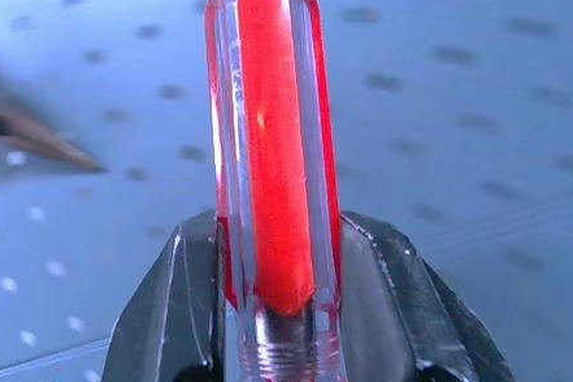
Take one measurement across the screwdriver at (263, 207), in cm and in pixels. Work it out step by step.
Real size ≈ 2.2 cm
Edges: (218, 211), (337, 203)
Size in the image = √((337 - 218)² + (211 - 203)²) = 119 px
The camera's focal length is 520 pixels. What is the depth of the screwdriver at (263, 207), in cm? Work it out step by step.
Depth = focal length × real size / size in the image = 520 × 2.2 / 119 = 9.6 cm
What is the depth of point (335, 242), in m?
0.095
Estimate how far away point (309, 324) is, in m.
0.093
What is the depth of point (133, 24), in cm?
18.5
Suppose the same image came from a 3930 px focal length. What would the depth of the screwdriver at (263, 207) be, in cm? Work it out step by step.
Depth = focal length × real size / size in the image = 3930 × 2.2 / 119 = 72.7 cm
